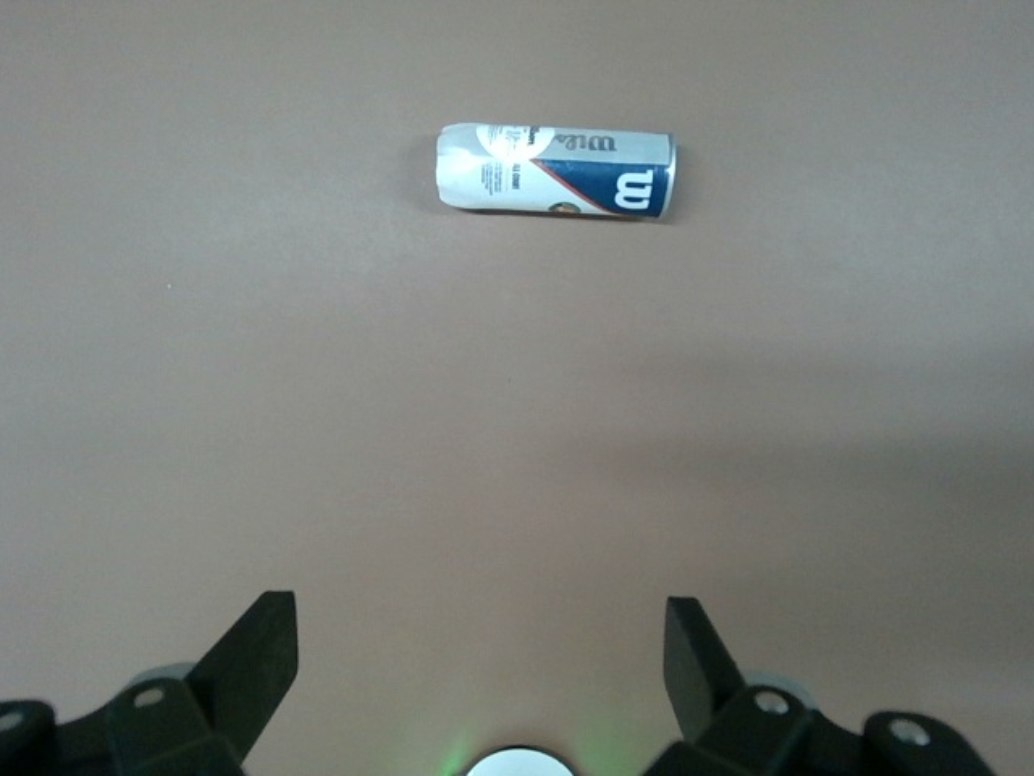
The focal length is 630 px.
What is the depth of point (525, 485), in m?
0.681
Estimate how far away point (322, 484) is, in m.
0.687
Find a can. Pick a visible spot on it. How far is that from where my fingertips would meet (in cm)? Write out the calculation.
Where the fingertips would meet: at (482, 631), depth ≈ 16.4 cm
Can: at (611, 173), depth ≈ 55.0 cm
Forward = object depth − fingertip depth = 55.0 − 16.4 = 38.6 cm
Right of the fingertips ≈ 8.9 cm
Down from the fingertips ≈ -25.7 cm
Total distance = √(forward² + right² + down²) = √(38.6² + 8.9² + (-25.7)²) = 47.2 cm
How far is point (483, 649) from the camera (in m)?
0.718
